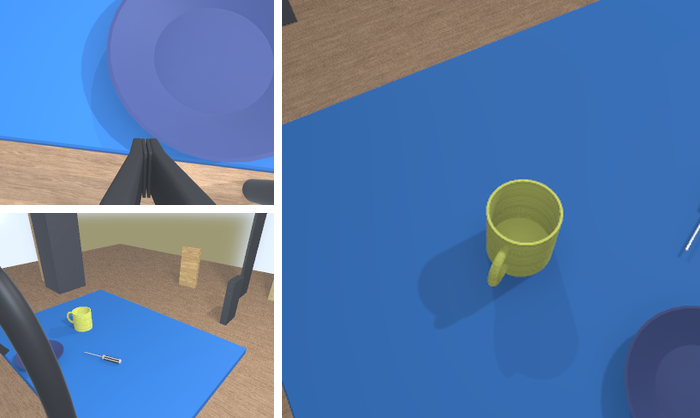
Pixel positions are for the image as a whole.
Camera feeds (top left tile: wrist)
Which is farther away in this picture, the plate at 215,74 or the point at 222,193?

the point at 222,193

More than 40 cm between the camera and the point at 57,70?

no

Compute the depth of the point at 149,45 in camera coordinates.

21.4 cm

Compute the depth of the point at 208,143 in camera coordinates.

17.7 cm

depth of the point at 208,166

102.4 cm

